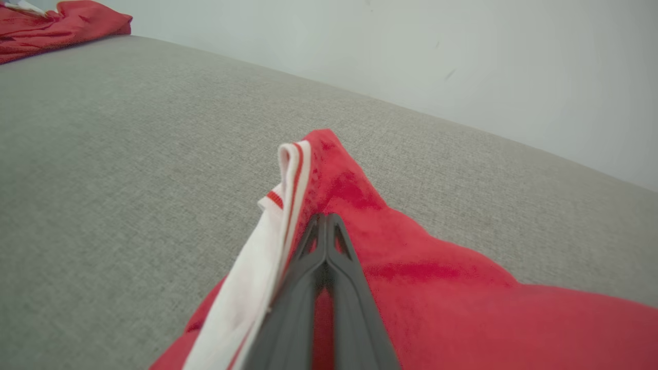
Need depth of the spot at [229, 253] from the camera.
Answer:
4.6 inches
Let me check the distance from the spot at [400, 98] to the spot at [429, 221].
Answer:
14.0 inches
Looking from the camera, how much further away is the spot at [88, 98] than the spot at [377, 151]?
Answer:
1.1 inches
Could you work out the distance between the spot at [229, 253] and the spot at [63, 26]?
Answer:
17.5 inches
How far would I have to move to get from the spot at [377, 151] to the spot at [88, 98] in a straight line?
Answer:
9.7 inches
